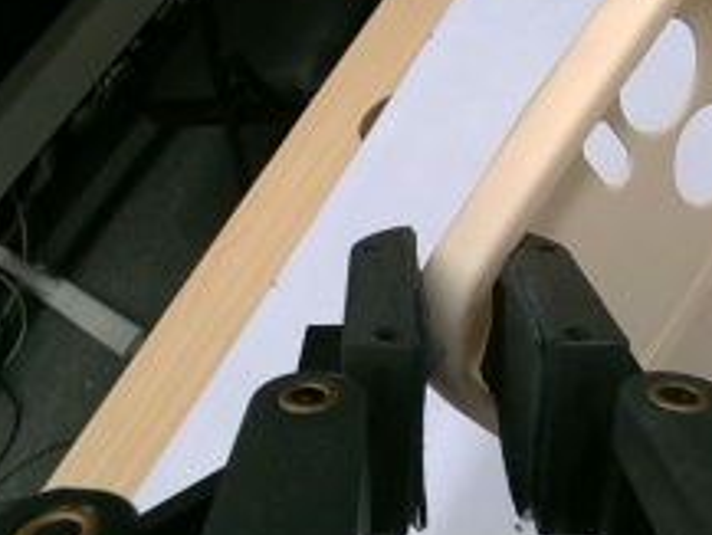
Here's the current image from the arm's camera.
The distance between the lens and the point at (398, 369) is 3 inches.
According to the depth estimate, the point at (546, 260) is 4 inches from the camera.
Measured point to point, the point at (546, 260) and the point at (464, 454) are 9 inches apart.
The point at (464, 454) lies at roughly 13 inches from the camera.
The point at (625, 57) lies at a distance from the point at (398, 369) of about 2 inches.
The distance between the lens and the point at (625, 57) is 4 inches.
